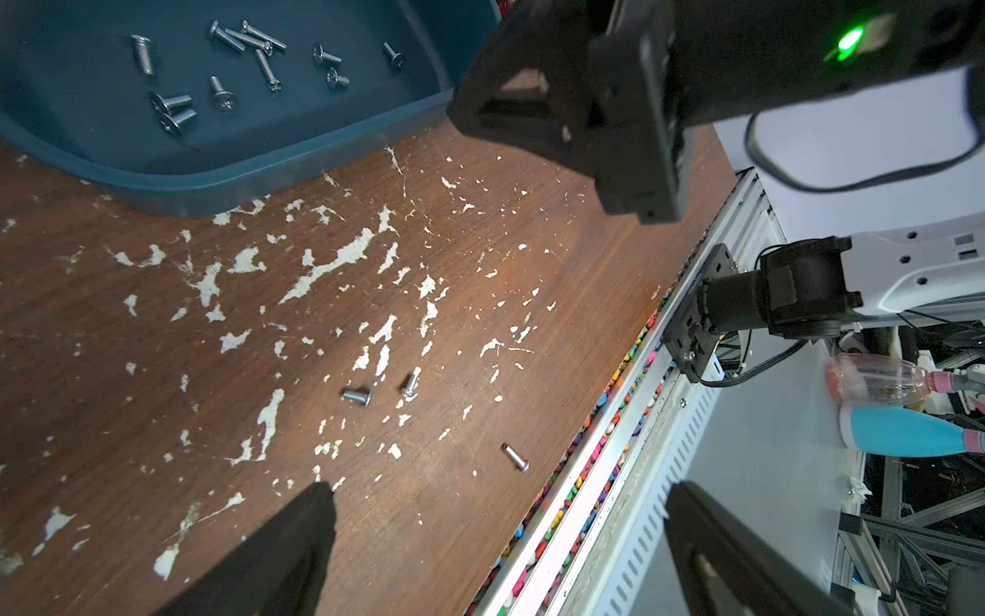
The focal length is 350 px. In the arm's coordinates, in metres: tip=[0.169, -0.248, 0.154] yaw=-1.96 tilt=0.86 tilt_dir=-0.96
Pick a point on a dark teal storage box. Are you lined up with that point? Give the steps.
Dark teal storage box: at (264, 137)
Where the gripper would land, going straight down: (372, 438)
Gap right in the image ≈ -0.075 m
Gap up in the image ≈ 0.161 m
Image right, in the arm's axes = (cos(yaw), sin(yaw)) = (cos(-1.96), sin(-1.96)) = (-0.379, -0.925)
Image up, in the arm's axes = (-sin(yaw), cos(yaw)) = (0.925, -0.379)
Move = gap right · image right + gap up · image up = -0.075 · (-0.379, -0.925) + 0.161 · (0.925, -0.379) = (0.177, 0.008) m
Target = tip + move = (0.169, -0.248) + (0.177, 0.008) = (0.346, -0.240) m
Distance to move = √(0.177² + 0.008²) = 0.177 m
Lined up (within 0.02 m)? 0.177 ≥ 0.02, so no
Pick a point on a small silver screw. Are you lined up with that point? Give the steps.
Small silver screw: at (261, 58)
Where the gripper would land, going straight down: (372, 438)
Gap right in the image ≈ -0.082 m
Gap up in the image ≈ 0.205 m
Image right, in the arm's axes = (cos(yaw), sin(yaw)) = (cos(-1.96), sin(-1.96)) = (-0.379, -0.925)
Image up, in the arm's axes = (-sin(yaw), cos(yaw)) = (0.925, -0.379)
Move = gap right · image right + gap up · image up = -0.082 · (-0.379, -0.925) + 0.205 · (0.925, -0.379) = (0.221, -0.002) m
Target = tip + move = (0.169, -0.248) + (0.221, -0.002) = (0.390, -0.250) m
Distance to move = √(0.221² + (-0.002)²) = 0.221 m
Lined up (within 0.02 m)? 0.221 ≥ 0.02, so no
